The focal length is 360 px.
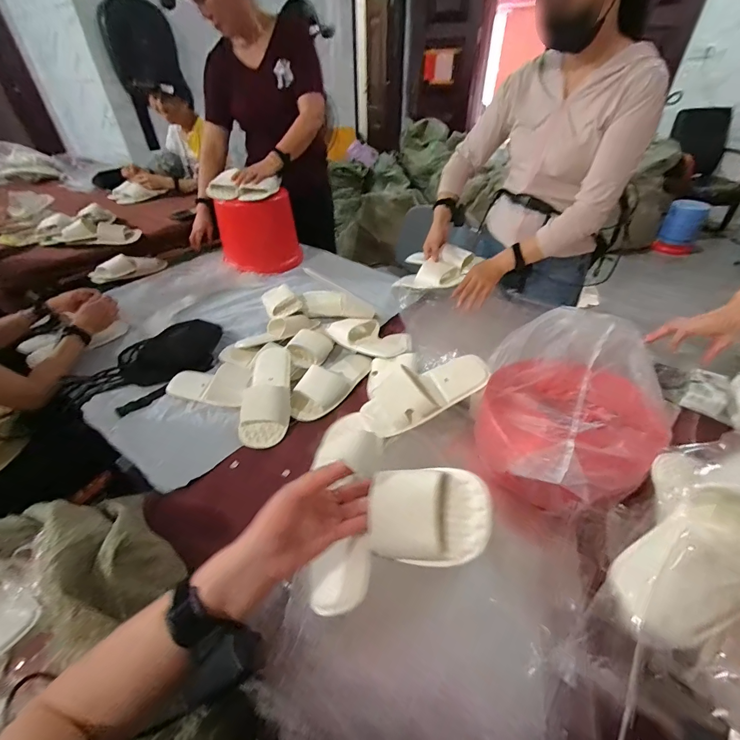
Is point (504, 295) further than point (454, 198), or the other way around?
point (454, 198)

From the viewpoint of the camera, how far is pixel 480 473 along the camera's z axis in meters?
0.642

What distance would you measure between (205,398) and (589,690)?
0.820 metres

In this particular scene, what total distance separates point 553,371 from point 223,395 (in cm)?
70.8

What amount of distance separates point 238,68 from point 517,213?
1154 mm

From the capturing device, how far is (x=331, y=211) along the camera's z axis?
167.6 centimetres

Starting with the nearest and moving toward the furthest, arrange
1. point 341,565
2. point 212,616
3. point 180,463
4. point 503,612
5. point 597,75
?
point 212,616
point 341,565
point 503,612
point 180,463
point 597,75

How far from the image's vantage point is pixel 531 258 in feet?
3.195

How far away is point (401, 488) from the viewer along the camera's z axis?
0.393 metres

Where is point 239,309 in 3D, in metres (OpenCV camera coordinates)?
(-0.439, -0.203, 1.212)

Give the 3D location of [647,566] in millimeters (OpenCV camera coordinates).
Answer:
(281, 199, 367)

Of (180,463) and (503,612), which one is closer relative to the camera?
(503,612)

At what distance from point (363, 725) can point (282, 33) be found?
5.789 feet

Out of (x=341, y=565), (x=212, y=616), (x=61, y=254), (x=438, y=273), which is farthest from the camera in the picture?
(x=61, y=254)

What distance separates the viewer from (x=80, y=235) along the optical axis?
1.284 m

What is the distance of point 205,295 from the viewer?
4.018ft

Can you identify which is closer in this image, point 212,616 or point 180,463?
point 212,616

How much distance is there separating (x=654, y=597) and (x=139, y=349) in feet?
3.493

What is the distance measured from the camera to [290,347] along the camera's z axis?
3.010ft

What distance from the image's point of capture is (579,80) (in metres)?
0.859

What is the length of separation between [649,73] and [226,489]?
3.951 ft

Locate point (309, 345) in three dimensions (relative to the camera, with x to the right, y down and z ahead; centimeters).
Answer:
(-15.8, -6.5, 95.3)

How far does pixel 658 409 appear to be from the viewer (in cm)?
58.7
